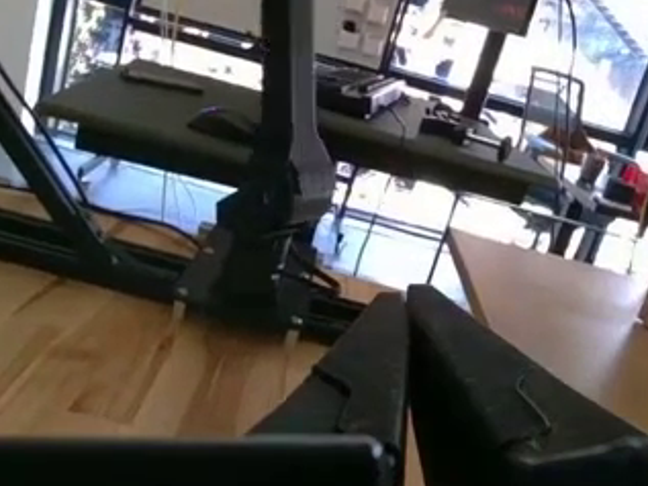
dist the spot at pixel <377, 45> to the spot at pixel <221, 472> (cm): 324.3
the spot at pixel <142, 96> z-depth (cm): 114.5
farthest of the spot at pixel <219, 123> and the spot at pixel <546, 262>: spot at pixel <219, 123>
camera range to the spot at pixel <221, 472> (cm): 3.6
